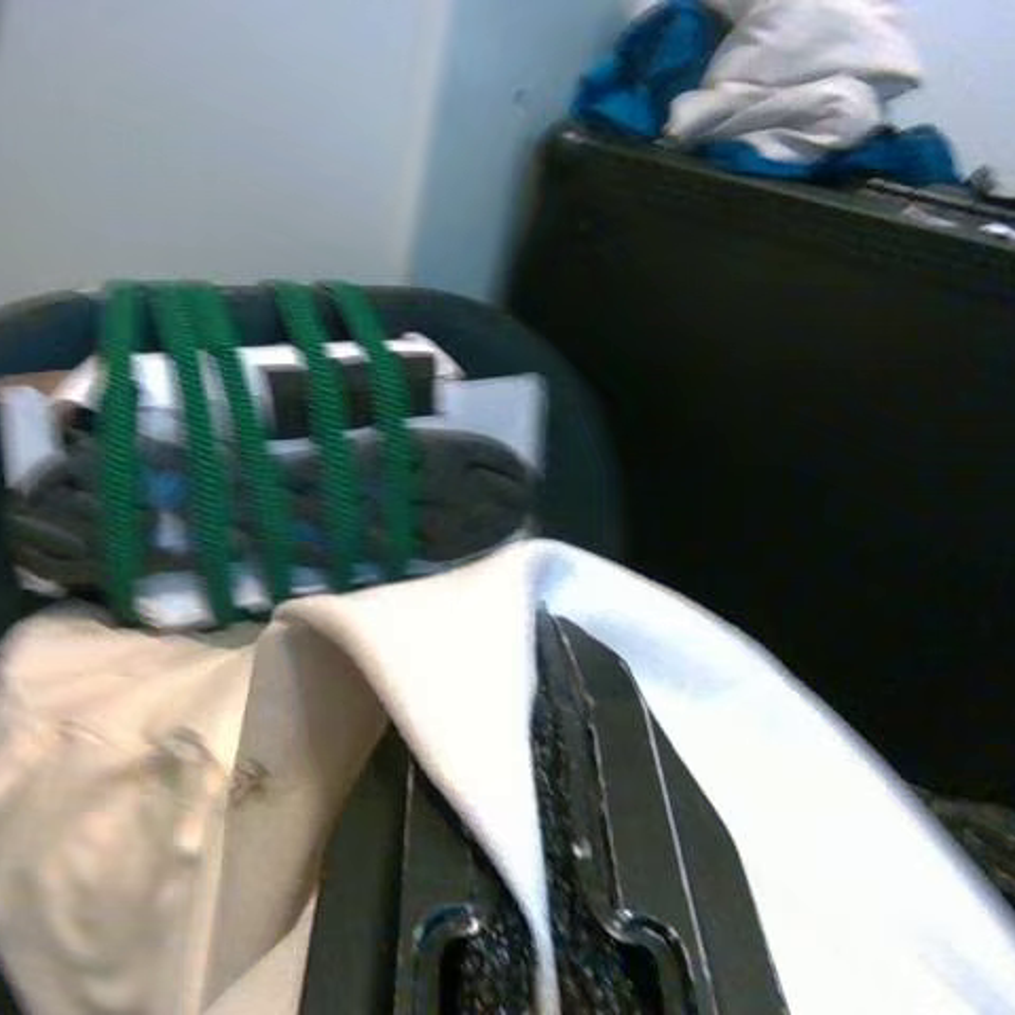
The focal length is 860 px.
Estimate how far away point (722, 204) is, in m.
0.564
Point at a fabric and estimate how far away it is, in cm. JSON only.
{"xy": [783, 94], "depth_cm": 59.1}
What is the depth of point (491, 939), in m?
0.064
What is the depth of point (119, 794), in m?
0.347
